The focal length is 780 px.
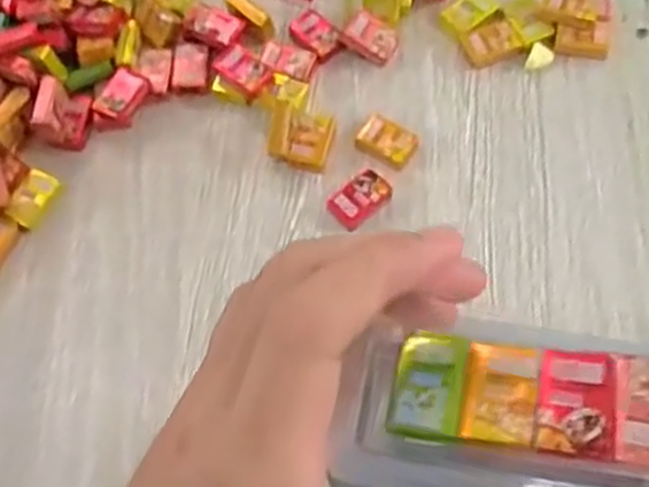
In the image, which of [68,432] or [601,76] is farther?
[601,76]

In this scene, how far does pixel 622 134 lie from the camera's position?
36.4 centimetres

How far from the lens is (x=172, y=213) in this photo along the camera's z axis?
0.361m

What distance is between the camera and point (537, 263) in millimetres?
341

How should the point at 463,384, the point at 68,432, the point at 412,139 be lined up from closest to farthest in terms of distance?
the point at 463,384
the point at 68,432
the point at 412,139

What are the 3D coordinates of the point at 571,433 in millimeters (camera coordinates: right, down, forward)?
(56, 43, 178)

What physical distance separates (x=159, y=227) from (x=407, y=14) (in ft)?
0.539

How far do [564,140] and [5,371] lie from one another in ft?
0.887

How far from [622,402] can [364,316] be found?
6.3cm

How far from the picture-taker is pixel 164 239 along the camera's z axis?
35.5cm

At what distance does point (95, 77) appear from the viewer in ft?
1.240

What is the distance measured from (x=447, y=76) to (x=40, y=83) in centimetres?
19.2

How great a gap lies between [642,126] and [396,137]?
11.5 centimetres

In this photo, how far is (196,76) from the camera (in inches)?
15.11

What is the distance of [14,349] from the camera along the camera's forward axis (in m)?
0.338

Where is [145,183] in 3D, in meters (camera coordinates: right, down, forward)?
(-0.085, -0.028, 0.368)

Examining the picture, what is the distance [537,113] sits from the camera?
37.1 centimetres

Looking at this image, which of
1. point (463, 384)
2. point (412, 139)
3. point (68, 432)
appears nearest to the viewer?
point (463, 384)

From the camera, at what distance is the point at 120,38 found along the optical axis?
1.248ft

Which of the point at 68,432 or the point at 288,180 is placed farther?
the point at 288,180

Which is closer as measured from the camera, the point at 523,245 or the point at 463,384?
the point at 463,384

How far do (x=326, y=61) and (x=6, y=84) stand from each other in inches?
5.98

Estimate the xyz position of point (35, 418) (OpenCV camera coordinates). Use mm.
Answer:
(-121, 73, 327)
